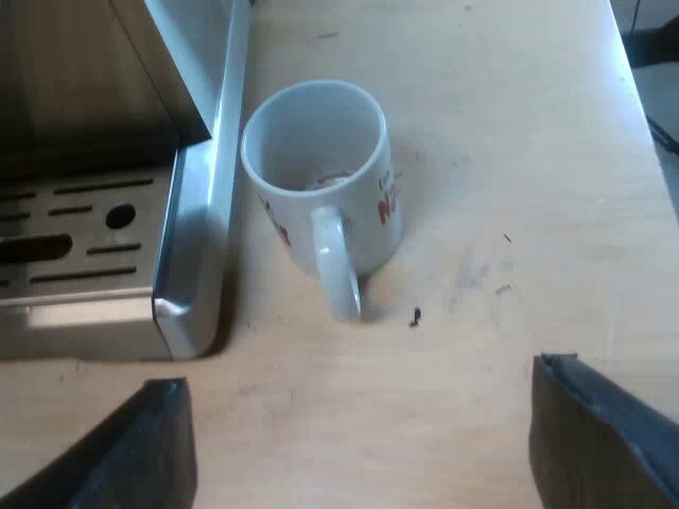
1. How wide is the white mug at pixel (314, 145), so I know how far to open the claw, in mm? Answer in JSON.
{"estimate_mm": 77}
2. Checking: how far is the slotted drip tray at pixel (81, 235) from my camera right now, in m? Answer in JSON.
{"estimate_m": 0.39}
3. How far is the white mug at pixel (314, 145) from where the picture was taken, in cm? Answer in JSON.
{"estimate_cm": 40}
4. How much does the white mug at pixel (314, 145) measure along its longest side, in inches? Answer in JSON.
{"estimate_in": 5}
